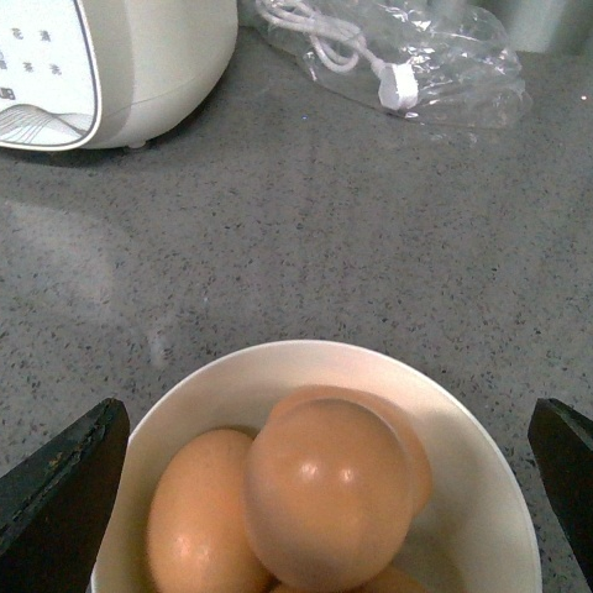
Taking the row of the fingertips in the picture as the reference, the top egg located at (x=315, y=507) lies below it.
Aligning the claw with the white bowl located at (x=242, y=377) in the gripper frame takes 21 millimeters to the left and 34 millimeters down.
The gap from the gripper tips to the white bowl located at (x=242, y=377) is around 68 millimeters.
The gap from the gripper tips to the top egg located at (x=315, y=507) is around 20 millimeters.
